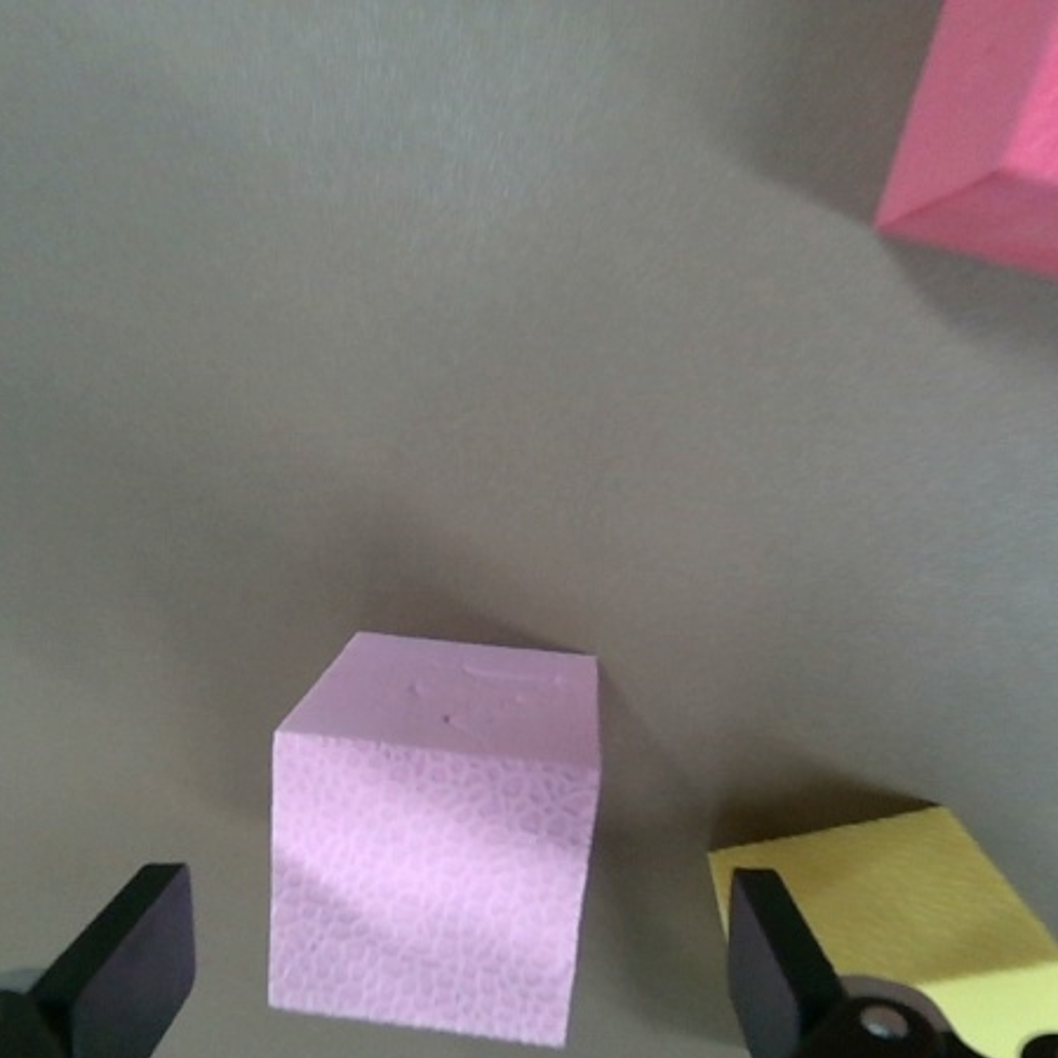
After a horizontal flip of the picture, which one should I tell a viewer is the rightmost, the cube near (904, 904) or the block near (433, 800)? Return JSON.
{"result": "the block"}
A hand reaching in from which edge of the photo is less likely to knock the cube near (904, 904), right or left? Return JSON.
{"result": "left"}
